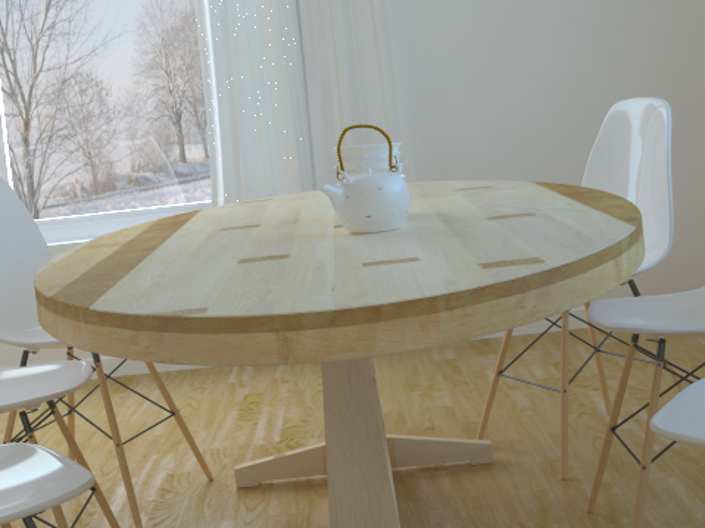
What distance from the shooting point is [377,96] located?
4.97 m

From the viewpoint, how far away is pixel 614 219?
2.33 meters

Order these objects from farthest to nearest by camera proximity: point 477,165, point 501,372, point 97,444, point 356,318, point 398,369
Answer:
point 477,165
point 398,369
point 97,444
point 501,372
point 356,318

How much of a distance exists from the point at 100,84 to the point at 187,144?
0.42 metres

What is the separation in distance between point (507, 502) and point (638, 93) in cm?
234

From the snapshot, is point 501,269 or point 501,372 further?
point 501,372

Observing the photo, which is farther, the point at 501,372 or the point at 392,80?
the point at 392,80

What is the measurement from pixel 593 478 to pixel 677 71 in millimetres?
2245

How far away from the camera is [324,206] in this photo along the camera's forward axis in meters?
3.26

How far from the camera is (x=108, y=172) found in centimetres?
515

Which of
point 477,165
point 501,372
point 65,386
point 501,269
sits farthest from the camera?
point 477,165

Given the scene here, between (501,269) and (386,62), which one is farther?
(386,62)

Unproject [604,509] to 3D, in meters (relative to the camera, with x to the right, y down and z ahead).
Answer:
(0.57, 0.55, 3.07)

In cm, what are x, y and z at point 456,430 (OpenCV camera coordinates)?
(30, 47, 387)

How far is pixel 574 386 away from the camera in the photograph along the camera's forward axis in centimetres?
425

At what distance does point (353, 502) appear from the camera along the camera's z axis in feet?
7.21

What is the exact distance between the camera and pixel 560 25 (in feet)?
16.4

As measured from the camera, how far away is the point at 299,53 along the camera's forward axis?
4904 mm

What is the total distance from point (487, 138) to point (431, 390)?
1153 millimetres

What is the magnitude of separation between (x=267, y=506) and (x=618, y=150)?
53.8 inches

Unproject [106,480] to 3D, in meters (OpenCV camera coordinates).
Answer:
(-0.69, 0.60, 3.71)

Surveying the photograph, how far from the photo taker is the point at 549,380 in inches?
172

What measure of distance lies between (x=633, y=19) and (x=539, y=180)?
71cm
